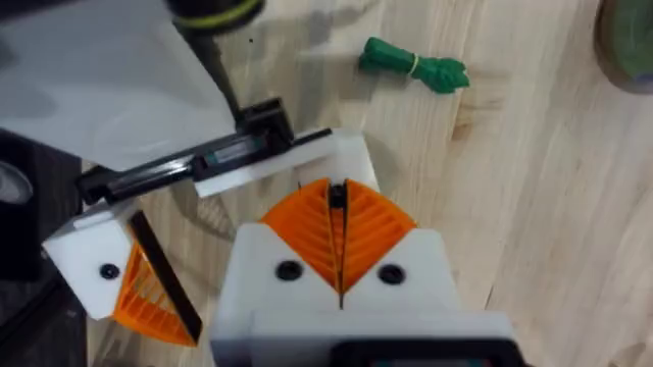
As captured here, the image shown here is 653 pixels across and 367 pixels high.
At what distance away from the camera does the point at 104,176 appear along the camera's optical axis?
169mm

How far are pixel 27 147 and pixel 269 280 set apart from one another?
148.2cm

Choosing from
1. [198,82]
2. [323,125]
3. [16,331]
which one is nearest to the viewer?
[198,82]

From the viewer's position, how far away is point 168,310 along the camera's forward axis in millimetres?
229

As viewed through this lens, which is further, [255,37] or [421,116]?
[421,116]

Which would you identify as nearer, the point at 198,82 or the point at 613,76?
the point at 198,82

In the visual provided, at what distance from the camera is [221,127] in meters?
0.162

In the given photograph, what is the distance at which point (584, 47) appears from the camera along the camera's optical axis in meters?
0.369

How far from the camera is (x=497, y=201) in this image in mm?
406

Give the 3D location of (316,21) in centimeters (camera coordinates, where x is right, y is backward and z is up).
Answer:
(-1.3, -34.3, 14.4)

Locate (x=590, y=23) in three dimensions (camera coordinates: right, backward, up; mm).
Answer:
(253, -363, 151)

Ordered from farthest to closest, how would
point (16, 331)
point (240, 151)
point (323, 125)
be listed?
1. point (323, 125)
2. point (16, 331)
3. point (240, 151)

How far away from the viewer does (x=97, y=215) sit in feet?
0.631

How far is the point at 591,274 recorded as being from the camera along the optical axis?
0.443 m

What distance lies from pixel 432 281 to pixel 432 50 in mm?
283

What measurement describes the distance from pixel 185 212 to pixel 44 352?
59.85 inches

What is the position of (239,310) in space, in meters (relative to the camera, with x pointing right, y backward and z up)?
(-0.029, -0.119, -0.042)

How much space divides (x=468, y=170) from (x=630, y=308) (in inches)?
11.39

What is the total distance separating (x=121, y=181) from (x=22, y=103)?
77 millimetres

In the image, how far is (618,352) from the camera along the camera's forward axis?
0.479m

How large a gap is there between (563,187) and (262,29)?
0.356 metres

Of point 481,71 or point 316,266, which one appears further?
point 481,71

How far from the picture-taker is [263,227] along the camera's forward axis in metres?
0.161
